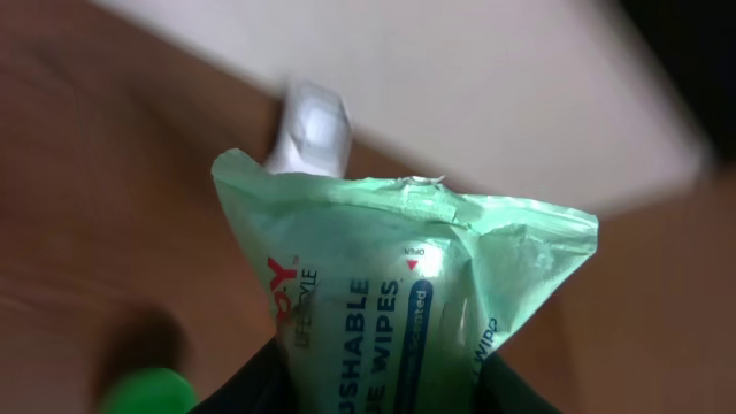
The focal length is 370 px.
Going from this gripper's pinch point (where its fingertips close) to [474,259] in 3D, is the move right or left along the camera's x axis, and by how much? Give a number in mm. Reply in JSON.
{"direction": "right", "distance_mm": 24}

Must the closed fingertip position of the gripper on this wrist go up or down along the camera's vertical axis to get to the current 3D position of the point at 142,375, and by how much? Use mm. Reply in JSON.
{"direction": "down", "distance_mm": 128}

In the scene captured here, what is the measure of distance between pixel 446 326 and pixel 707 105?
2.401 feet

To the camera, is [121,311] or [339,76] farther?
[339,76]

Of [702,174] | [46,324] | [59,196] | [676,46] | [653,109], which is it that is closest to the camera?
[46,324]

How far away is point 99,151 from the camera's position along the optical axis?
39.7 centimetres

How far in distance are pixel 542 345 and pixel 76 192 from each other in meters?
0.911

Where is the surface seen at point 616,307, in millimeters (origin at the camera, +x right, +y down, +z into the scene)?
(584, 237, 877)

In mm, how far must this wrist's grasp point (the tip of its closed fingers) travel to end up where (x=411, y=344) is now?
27

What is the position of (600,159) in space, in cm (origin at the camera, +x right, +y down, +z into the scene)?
(43.7, -9.2, 70.4)

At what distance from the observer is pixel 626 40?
0.474 metres

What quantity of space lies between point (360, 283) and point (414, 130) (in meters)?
0.595

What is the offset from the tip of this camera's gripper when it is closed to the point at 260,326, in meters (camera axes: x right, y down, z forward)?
(-0.133, 0.110, 0.357)

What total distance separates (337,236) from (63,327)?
38.3 centimetres

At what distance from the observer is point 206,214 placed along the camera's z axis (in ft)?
1.483

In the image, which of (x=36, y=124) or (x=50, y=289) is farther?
(x=36, y=124)

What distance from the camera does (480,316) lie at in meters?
0.075

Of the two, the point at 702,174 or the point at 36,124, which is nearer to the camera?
the point at 36,124

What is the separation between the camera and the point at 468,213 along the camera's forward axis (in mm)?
85

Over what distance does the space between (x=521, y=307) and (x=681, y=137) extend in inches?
30.19

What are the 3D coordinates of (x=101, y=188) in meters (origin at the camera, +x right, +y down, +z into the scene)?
(-0.281, -0.020, 0.387)

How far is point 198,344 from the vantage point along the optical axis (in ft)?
1.308

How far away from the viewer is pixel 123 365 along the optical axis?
1.149 feet

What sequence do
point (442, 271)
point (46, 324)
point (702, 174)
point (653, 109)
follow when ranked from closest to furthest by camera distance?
point (442, 271) < point (46, 324) < point (653, 109) < point (702, 174)

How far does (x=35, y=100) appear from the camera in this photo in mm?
373

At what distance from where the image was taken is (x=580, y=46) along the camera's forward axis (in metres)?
0.483

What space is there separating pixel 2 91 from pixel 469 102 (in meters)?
0.557
